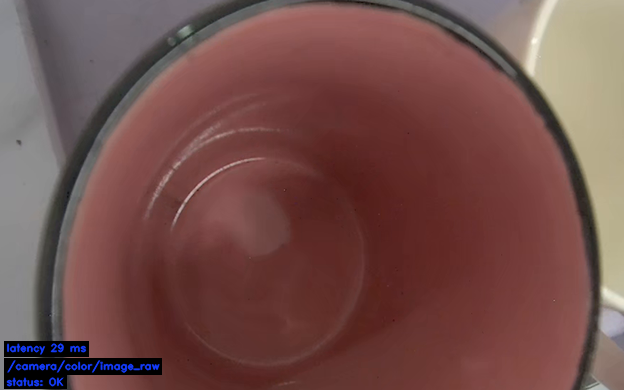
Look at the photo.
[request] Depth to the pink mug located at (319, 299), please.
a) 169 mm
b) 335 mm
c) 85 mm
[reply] a
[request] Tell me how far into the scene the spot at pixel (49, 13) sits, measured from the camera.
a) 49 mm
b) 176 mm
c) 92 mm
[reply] b
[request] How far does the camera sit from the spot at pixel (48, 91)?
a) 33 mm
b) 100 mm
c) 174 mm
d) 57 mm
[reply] c
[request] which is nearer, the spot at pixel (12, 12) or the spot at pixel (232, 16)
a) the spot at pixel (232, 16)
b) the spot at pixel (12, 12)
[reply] a
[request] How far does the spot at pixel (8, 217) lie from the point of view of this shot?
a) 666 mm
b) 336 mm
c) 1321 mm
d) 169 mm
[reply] d
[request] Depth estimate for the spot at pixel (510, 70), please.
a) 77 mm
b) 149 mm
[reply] a
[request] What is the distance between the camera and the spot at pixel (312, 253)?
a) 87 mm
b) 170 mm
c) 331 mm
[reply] b
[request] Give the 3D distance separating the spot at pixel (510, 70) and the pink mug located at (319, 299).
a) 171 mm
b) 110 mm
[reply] b
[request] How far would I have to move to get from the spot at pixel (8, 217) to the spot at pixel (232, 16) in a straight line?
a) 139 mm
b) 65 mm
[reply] a
